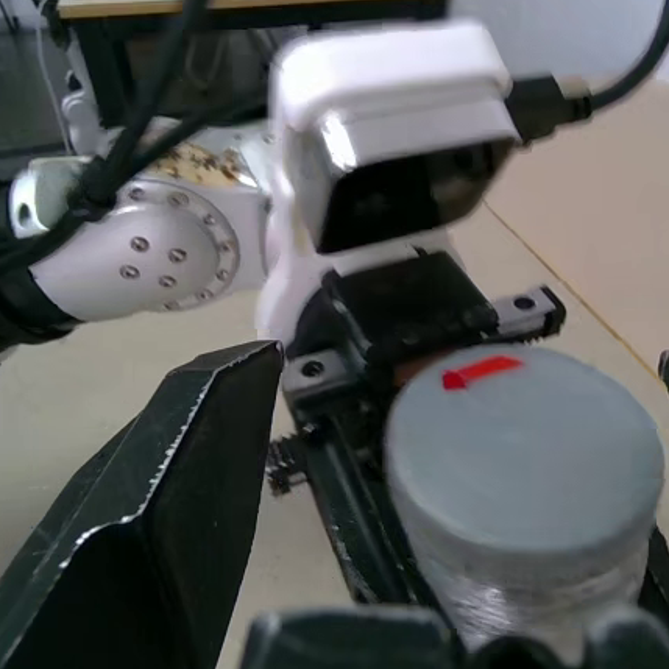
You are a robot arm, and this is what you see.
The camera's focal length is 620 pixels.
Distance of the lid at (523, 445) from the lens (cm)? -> Depth: 10.3 cm.
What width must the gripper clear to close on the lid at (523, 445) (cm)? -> roughly 4.4 cm
